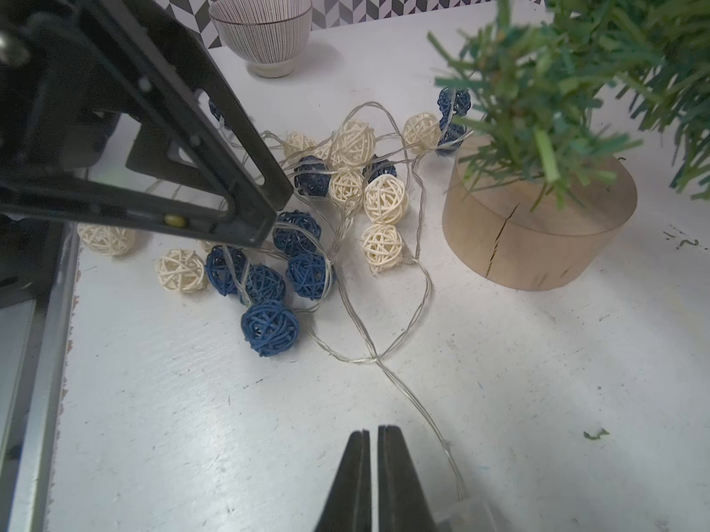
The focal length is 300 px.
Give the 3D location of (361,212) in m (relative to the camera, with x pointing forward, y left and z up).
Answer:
(0.243, -0.005, 0.040)

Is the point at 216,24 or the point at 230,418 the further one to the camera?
the point at 216,24

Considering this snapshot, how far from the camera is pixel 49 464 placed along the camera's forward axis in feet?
0.443

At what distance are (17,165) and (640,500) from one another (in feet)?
0.886

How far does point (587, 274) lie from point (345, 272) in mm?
174

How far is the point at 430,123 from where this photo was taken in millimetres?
259

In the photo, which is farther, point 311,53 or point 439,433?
point 311,53

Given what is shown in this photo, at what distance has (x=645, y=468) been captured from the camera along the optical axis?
0.501 feet

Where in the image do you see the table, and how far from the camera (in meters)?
[506, 369], 0.178 meters

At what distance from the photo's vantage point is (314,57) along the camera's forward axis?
0.420m

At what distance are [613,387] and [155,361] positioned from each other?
0.264 metres

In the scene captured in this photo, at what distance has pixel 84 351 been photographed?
0.549 feet

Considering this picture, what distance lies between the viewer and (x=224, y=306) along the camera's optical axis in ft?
0.623

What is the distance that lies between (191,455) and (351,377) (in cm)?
8.7

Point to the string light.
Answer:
[384, 200]

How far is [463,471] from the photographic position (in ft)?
0.478

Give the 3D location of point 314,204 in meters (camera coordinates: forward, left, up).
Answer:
(0.245, 0.033, 0.047)

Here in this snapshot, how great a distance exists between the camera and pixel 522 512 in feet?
0.453

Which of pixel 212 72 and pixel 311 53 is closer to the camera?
pixel 212 72
